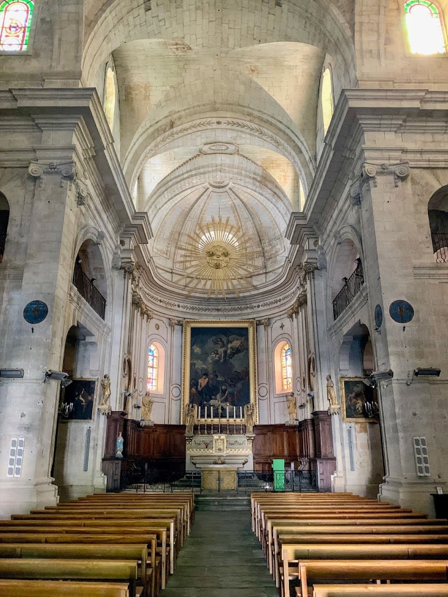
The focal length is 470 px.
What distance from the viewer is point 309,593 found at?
4.21 m

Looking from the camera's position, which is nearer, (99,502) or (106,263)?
(99,502)

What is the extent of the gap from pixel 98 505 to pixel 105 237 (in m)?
9.89

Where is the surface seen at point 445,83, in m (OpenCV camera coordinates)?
(6.07, -5.89, 12.84)

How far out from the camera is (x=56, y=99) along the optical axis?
11890 millimetres

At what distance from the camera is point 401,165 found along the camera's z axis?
39.0 ft

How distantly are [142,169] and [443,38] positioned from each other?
13.5m

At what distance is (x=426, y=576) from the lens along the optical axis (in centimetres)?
373

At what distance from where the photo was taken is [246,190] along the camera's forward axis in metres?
25.9

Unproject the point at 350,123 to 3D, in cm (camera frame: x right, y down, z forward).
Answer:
(338, -465, 1247)

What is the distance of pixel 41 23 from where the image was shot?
1348 centimetres

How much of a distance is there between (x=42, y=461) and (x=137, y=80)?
46.1 ft

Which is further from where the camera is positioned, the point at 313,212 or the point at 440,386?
the point at 313,212

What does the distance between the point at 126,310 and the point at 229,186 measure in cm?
1119

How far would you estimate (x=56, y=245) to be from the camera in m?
11.3

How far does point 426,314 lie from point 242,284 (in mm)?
16754

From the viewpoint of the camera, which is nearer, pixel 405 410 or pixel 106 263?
pixel 405 410

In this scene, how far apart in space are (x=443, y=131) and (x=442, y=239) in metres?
3.11

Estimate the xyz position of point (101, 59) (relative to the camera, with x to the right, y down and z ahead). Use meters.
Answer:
(-3.75, -7.30, 14.28)

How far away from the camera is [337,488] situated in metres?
14.5

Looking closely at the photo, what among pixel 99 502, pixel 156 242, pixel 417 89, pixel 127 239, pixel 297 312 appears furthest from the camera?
pixel 156 242

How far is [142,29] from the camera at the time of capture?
14998 mm

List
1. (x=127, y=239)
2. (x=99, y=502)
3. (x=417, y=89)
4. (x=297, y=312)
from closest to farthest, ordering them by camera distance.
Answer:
(x=99, y=502) → (x=417, y=89) → (x=127, y=239) → (x=297, y=312)
